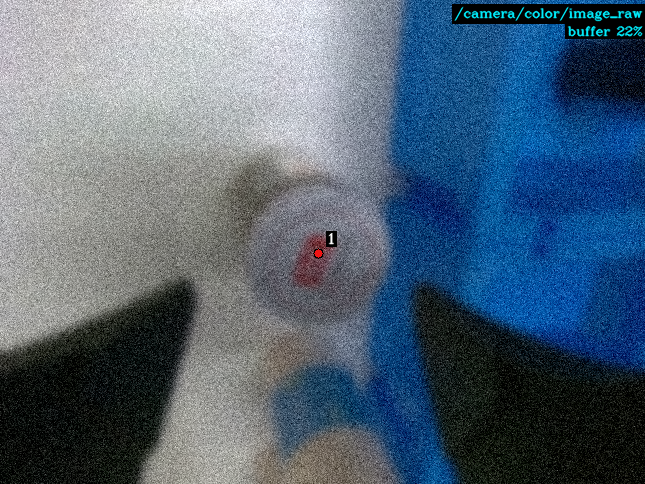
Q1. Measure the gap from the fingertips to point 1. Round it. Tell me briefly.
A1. Close to 2cm.

